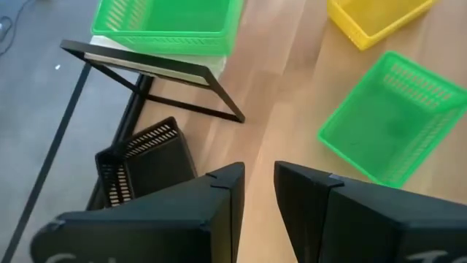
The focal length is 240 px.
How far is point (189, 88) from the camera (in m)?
0.45
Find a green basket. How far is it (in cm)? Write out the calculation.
Location: (396, 116)
Edge pixels: (354, 165), (432, 73)
Span in pixels = √((432 − 354)² + (165 − 73)²) = 121 px
Physical span ≈ 16.5 cm
Distance from the camera = focal length × physical span / span in pixels = 240 × 16.5 / 121 = 32.7 cm
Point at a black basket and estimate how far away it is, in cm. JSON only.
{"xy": [144, 164], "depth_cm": 44.3}
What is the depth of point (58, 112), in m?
1.36
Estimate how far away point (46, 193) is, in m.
1.26
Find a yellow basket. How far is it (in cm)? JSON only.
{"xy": [368, 19], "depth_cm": 39.4}
